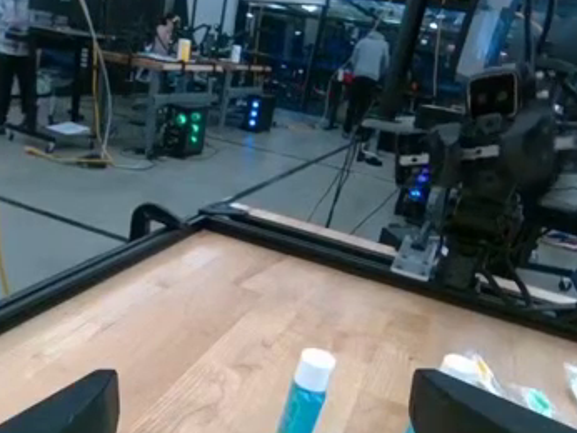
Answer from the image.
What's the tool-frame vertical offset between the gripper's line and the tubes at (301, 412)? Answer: 14.0 cm down
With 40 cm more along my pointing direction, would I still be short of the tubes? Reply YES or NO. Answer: NO
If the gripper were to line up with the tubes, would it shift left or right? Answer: right
